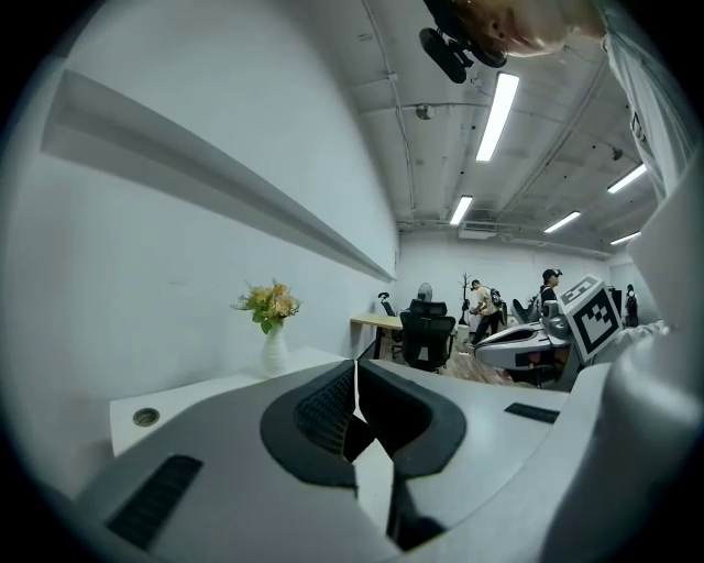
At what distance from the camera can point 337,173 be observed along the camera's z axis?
1.102 m

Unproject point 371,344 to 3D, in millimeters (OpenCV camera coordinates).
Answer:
(342, 1221, 2958)

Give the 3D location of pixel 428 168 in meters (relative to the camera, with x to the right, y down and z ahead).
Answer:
(1.345, -1.970, 2.496)

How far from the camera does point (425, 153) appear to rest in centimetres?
215.2

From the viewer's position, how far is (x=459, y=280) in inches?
171.25

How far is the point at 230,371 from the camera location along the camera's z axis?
0.583 m

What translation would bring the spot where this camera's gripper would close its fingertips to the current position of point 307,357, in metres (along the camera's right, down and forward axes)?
(-0.207, 0.294, 0.568)

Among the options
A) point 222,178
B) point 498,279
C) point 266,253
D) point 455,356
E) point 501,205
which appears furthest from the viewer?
point 498,279

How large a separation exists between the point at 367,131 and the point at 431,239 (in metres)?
3.809

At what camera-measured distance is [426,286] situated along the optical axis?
14.628ft

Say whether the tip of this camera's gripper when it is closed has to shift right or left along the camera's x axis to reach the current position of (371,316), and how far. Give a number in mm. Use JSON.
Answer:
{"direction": "right", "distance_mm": 244}

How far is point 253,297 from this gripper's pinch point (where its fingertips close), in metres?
0.444

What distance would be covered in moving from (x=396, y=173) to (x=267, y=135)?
8.814 feet

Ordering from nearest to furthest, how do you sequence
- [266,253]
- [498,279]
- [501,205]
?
[266,253] < [501,205] < [498,279]

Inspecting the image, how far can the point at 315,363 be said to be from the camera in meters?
0.632

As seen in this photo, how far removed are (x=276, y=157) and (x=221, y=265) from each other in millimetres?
506

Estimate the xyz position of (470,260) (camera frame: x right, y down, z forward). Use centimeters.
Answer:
(346.5, -56.5, 430.8)

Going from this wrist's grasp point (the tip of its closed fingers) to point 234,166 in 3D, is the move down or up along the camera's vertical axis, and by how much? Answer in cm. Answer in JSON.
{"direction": "up", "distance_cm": 45.7}

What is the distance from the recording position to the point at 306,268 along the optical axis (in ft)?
3.598

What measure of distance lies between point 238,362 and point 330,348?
0.956m

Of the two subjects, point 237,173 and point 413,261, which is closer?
point 237,173

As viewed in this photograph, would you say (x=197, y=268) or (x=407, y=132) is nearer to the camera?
(x=197, y=268)

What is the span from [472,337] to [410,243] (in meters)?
3.192

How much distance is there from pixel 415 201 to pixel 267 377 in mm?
4240

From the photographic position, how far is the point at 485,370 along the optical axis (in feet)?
6.497

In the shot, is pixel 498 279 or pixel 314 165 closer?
pixel 314 165

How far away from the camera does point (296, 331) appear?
102.8 centimetres
